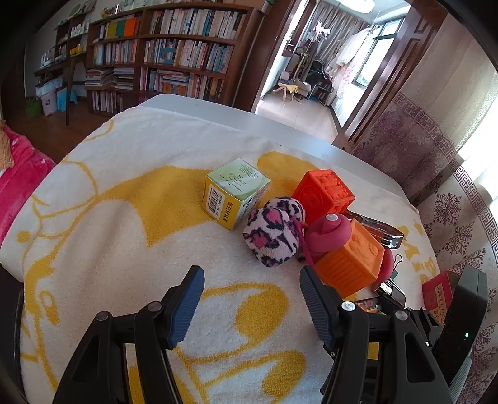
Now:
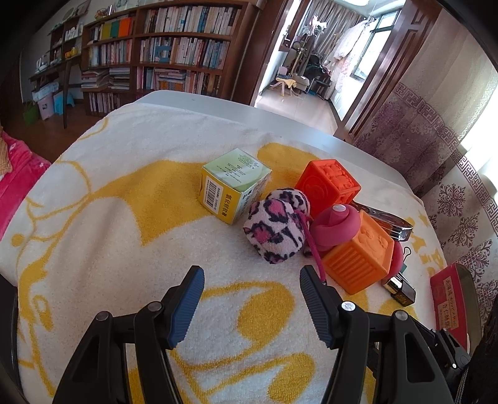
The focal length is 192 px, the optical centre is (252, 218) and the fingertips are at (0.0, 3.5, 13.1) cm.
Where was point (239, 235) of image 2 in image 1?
[238, 240]
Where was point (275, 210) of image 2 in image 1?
[272, 218]
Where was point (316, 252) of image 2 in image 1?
[309, 258]
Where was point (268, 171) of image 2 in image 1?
[267, 180]
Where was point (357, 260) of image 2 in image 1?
[347, 266]
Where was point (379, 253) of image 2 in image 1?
[370, 260]
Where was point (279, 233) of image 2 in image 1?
[276, 239]
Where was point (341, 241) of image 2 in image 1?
[333, 248]
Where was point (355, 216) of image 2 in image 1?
[346, 225]
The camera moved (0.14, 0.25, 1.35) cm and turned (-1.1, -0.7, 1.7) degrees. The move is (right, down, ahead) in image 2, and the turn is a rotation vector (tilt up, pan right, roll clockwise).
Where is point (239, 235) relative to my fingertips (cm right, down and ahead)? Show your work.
Match in image 1: (238, 240)
Lens distortion: small
Corrected for the turn = (238, 240) rotated by (1.1, 0.7, -1.7) degrees = (241, 237)
Disparity in x = 241 - 239 = 2 px, too small to triangulate
Estimated depth: about 17.6 cm
Right of the camera = (x - centre x) * depth / focal length = (239 - 252) * 17.6 / 192 = -1.2 cm
Down from the camera = (y - centre y) * depth / focal length = (235 - 218) * 17.6 / 192 = 1.6 cm
From the fingertips = (right, down, depth) - fingertips = (-1.2, 1.6, 17.6) - (0.0, 3.5, 13.1) = (-1.2, -1.9, 4.5) cm
Would the fingertips close on that exact spot? no
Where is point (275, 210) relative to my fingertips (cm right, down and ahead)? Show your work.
Match in image 1: (272, 218)
Lens distortion: small
Corrected for the turn = (272, 218) rotated by (1.1, 0.7, -1.7) degrees = (274, 214)
Disparity in y = 214 - 210 = 4 px, too small to triangulate
Estimated depth: about 14.7 cm
Right of the camera = (x - centre x) * depth / focal length = (275 - 252) * 14.7 / 192 = 1.8 cm
Down from the camera = (y - centre y) * depth / focal length = (210 - 218) * 14.7 / 192 = -0.6 cm
From the fingertips = (right, down, depth) - fingertips = (1.8, -0.6, 14.7) - (0.0, 3.5, 13.1) = (1.8, -4.1, 1.6) cm
Would the fingertips close on that exact spot? no
